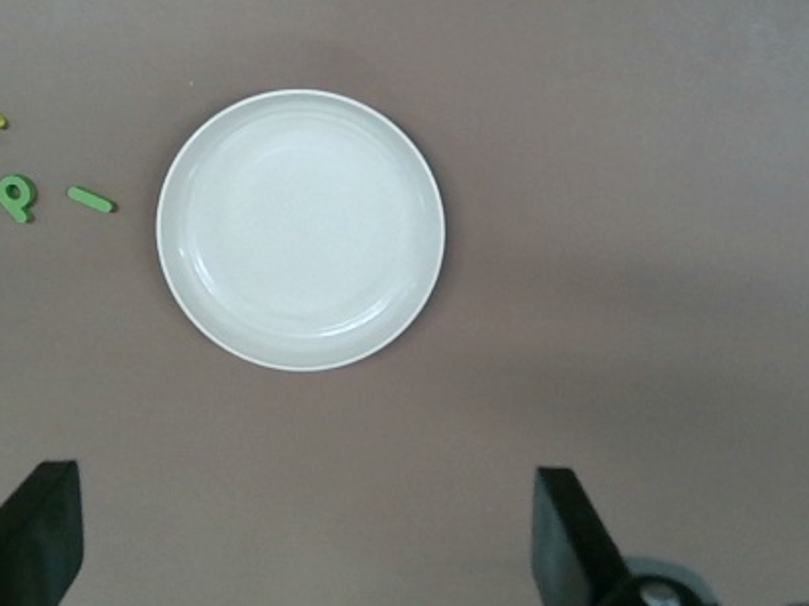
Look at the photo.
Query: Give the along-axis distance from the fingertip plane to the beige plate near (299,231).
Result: 39.0 centimetres
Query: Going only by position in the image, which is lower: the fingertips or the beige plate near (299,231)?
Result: The fingertips
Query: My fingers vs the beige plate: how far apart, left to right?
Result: Left 3.3 centimetres
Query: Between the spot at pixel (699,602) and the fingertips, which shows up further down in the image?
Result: The spot at pixel (699,602)
